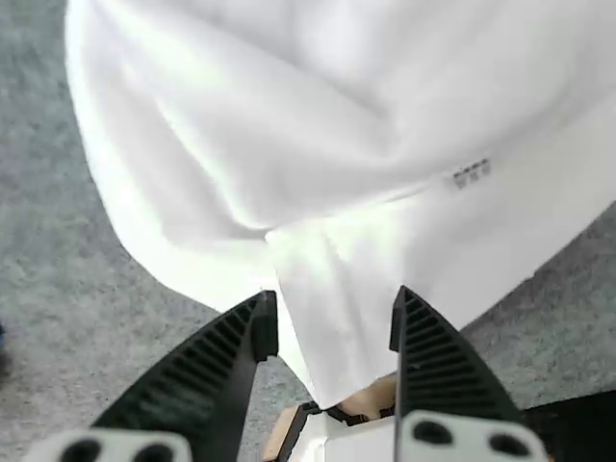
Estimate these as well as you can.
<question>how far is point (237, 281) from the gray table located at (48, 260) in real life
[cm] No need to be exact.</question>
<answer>approx. 7 cm</answer>
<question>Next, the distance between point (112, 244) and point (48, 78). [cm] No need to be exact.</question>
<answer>approx. 6 cm</answer>
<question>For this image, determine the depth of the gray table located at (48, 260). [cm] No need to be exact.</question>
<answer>approx. 17 cm</answer>
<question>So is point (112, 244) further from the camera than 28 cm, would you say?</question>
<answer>no</answer>
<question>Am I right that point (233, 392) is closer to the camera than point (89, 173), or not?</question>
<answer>yes</answer>
